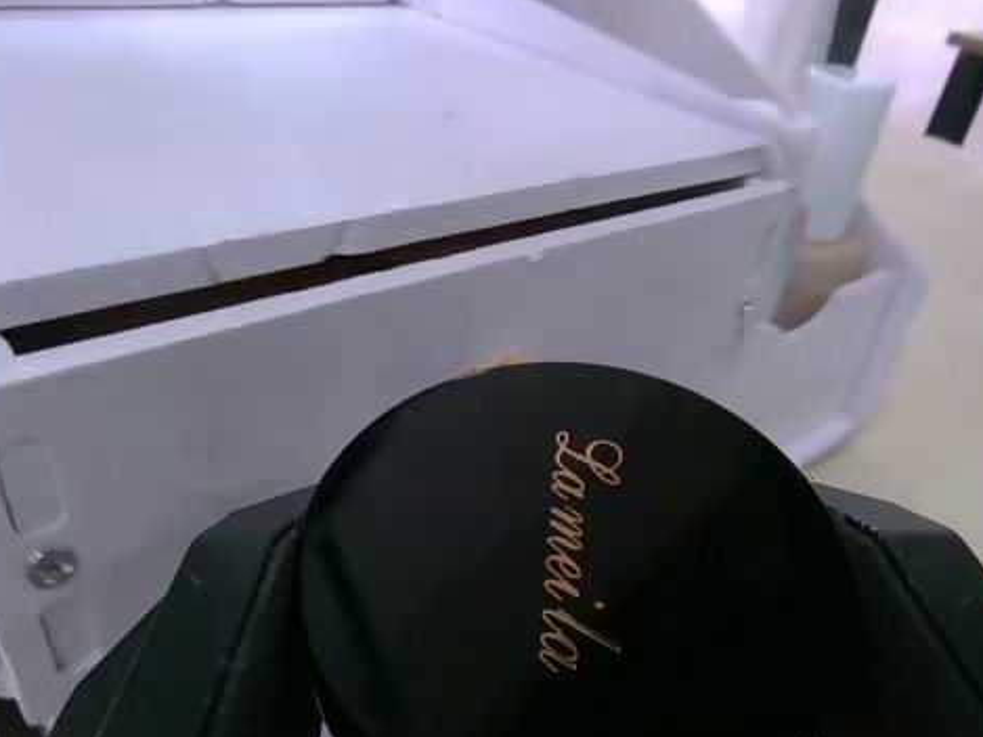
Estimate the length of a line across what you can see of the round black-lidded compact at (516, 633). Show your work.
Physical size ≈ 4.8 cm
Opposite edges: (318, 672), (846, 569)
Size in pixels = √((846 − 318)² + (672 − 569)²) = 538 px
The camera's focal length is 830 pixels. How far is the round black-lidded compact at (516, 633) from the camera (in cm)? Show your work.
Distance = focal length × physical size / size in pixels = 830 × 4.8 / 538 = 7.4 cm
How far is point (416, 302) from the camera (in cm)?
11.6
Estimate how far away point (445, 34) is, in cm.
23.7
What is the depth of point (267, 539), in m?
0.076
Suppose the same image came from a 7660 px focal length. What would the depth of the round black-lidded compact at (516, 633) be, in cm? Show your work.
Distance = focal length × physical size / size in pixels = 7660 × 4.8 / 538 = 68.3 cm
